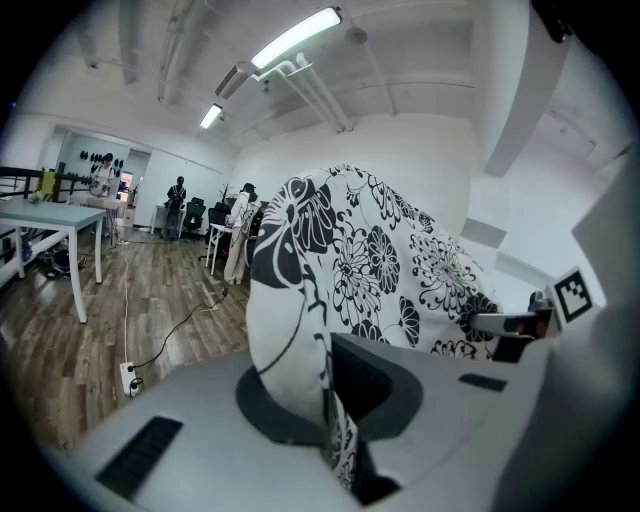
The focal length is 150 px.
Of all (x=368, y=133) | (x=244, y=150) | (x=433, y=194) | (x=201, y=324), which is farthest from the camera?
(x=244, y=150)

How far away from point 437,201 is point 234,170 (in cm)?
519.9

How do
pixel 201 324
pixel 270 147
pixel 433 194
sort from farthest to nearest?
pixel 270 147 > pixel 433 194 > pixel 201 324

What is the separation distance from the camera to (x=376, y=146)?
1700 mm

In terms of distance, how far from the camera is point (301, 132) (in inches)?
98.73

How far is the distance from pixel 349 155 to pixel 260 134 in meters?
2.780

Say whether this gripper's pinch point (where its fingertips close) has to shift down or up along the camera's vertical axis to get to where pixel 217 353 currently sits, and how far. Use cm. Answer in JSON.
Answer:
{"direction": "down", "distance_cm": 70.4}

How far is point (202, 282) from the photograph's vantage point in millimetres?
1777

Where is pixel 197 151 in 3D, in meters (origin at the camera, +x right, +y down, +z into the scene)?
(-3.512, -2.950, 3.039)

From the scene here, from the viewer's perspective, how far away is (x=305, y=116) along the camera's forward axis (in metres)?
2.200

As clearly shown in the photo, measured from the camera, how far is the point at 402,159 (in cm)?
152.2

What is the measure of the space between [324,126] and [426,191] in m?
2.101

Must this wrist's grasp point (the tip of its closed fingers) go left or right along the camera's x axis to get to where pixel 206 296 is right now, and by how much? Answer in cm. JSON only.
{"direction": "left", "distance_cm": 139.8}

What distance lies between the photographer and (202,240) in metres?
3.730

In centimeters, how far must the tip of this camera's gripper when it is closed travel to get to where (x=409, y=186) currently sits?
189.1

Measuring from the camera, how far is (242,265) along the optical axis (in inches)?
82.29

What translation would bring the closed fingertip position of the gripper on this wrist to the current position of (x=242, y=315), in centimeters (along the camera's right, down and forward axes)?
(-87.8, 60.9, 137.7)

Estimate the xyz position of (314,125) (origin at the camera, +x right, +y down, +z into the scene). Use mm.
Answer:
(-136, -2466, 2337)

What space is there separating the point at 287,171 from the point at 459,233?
2.818 metres

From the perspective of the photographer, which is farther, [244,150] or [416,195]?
[244,150]

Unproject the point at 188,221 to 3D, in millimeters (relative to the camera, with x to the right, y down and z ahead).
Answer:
(-3623, -927, 3276)

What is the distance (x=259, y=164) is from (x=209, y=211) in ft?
5.441

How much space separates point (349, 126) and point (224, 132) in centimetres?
378.8

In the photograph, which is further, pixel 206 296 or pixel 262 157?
pixel 262 157

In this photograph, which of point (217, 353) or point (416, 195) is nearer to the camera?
point (217, 353)

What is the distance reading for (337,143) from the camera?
2036 mm

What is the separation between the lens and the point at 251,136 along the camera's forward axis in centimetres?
321.2
